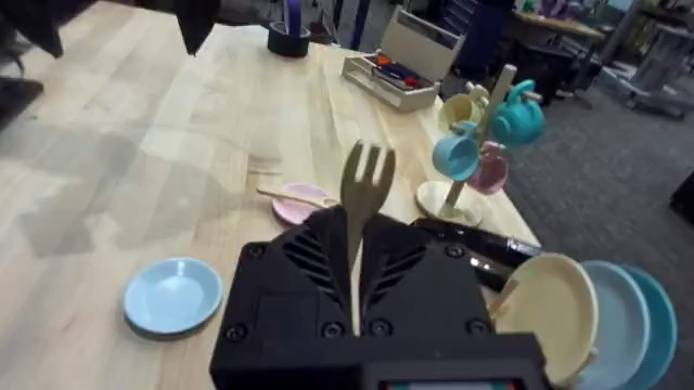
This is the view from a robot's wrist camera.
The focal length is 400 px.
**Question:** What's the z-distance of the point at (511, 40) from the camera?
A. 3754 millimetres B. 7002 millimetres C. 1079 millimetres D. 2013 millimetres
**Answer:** A

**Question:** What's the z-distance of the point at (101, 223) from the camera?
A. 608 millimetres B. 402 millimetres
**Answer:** B

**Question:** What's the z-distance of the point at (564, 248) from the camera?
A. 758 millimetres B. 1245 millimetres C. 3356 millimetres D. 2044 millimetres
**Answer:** D

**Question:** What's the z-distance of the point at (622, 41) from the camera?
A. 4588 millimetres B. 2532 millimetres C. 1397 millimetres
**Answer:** A

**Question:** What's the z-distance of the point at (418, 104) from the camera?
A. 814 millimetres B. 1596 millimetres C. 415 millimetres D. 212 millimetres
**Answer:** A

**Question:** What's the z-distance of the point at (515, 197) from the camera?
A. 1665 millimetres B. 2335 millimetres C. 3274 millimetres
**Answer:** B

